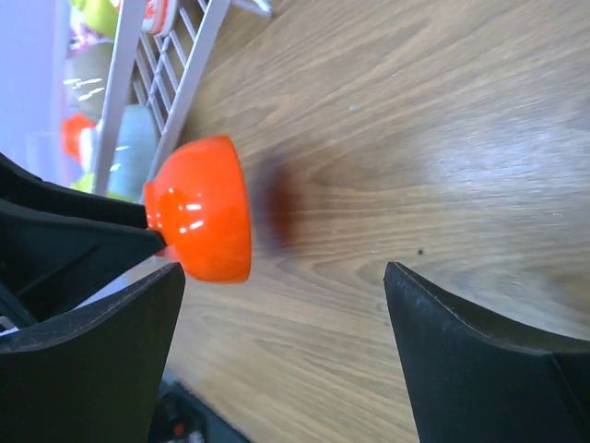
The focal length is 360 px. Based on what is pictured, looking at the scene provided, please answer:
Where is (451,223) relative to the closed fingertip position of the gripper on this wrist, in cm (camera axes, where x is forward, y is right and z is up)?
(3.6, 8.5, 2.0)

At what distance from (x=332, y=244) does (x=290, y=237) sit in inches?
1.86

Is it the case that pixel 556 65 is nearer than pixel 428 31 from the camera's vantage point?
Yes

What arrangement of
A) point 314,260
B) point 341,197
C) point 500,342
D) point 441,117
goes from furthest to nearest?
point 314,260 > point 341,197 > point 441,117 > point 500,342

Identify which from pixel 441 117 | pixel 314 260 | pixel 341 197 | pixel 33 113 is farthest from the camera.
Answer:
pixel 33 113

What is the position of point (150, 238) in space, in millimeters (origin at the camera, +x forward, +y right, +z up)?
(226, -92, -9)

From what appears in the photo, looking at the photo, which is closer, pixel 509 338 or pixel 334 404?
pixel 509 338

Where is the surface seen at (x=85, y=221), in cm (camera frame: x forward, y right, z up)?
(20.7, -12.2, 0.1)

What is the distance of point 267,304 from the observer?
0.32 metres

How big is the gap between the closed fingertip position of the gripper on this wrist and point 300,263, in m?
0.13

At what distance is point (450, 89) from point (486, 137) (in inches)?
1.24

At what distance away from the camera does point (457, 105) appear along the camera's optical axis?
17.7 cm

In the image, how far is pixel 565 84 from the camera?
0.14 meters

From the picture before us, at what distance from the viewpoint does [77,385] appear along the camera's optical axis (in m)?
0.08

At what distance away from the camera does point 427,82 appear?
0.19 m

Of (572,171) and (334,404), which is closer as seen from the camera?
(572,171)

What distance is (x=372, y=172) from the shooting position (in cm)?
22.1

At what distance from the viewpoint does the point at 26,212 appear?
189 mm

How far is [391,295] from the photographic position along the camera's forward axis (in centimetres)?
13.9

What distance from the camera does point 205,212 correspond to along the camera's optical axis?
8.60 inches

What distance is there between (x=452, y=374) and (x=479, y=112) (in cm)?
13.2

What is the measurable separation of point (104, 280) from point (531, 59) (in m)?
0.25

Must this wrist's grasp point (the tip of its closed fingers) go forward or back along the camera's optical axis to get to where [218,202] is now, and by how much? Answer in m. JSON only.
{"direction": "forward", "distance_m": 0.070}

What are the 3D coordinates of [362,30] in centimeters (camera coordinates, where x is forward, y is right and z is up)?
(21.9, 4.0, 11.7)

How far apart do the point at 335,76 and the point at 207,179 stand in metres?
0.11

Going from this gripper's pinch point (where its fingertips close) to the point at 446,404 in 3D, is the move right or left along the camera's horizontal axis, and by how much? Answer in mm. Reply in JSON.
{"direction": "right", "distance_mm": 42}

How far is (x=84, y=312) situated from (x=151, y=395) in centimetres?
4.0
